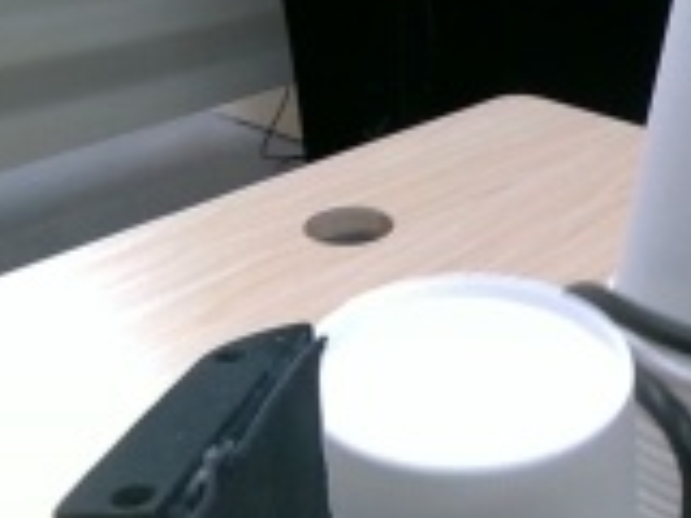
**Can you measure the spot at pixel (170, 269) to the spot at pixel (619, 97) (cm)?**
~81.7 centimetres

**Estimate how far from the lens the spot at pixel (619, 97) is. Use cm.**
~116.4 centimetres

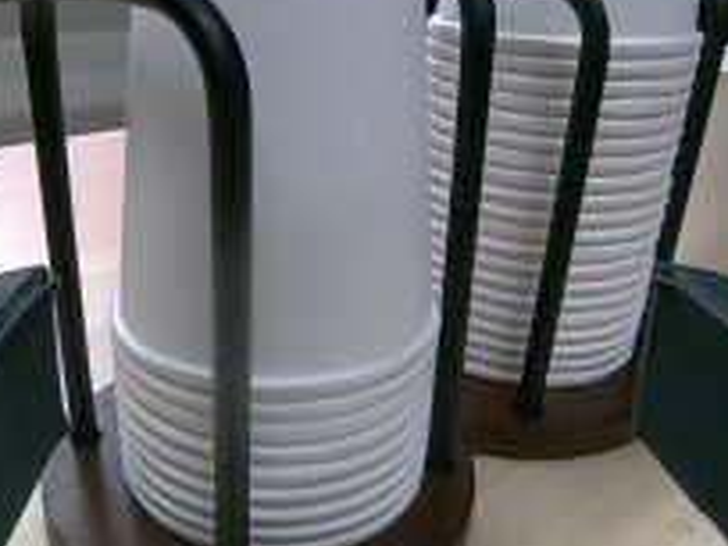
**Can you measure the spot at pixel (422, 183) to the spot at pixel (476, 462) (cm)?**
~9.3 centimetres

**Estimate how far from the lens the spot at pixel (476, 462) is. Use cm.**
~22.0 centimetres

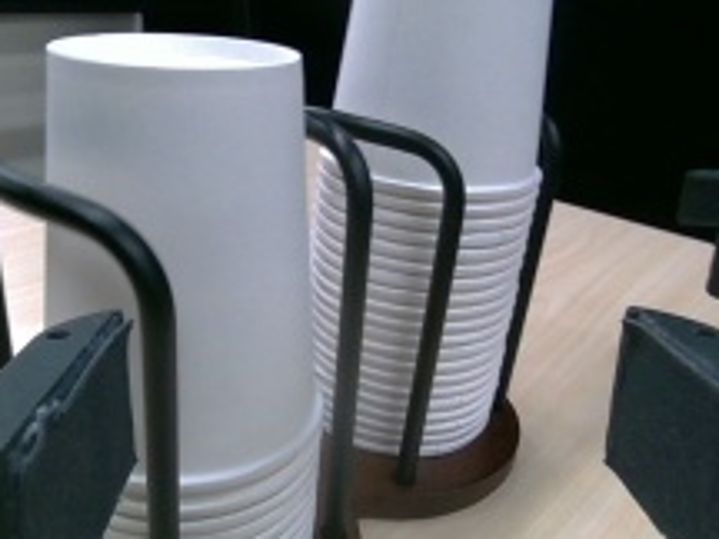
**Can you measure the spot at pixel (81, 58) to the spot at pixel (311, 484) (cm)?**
~11.8 centimetres

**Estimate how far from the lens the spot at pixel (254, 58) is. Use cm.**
~15.3 centimetres

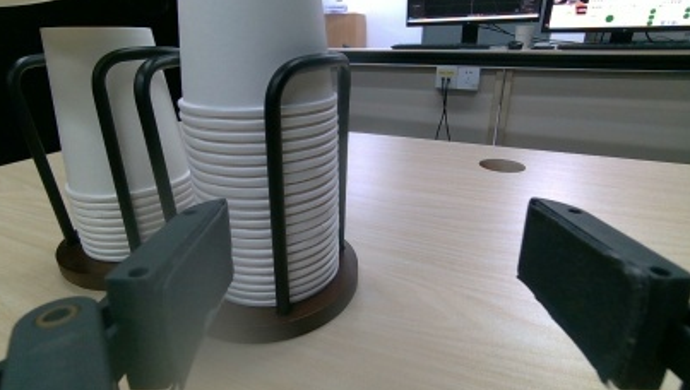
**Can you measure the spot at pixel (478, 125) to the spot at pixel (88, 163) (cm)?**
~156.6 centimetres

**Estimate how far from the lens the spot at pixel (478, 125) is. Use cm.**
~157.4 centimetres

